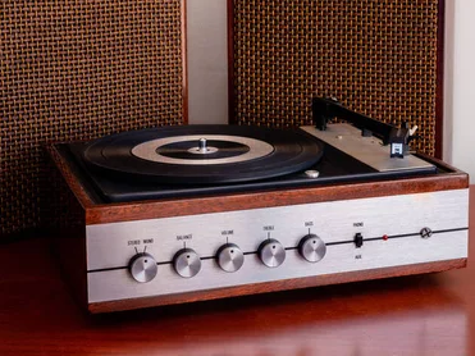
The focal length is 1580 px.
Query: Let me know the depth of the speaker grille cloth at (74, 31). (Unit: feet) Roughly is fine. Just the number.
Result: 6
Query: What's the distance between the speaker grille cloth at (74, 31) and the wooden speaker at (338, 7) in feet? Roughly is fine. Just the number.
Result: 1
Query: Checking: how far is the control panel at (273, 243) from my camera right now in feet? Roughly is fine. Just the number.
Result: 5
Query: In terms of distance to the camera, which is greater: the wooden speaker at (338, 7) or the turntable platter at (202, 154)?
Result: wooden speaker
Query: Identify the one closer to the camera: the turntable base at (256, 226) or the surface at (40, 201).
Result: turntable base at (256, 226)
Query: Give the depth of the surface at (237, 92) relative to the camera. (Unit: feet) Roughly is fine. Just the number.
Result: 6
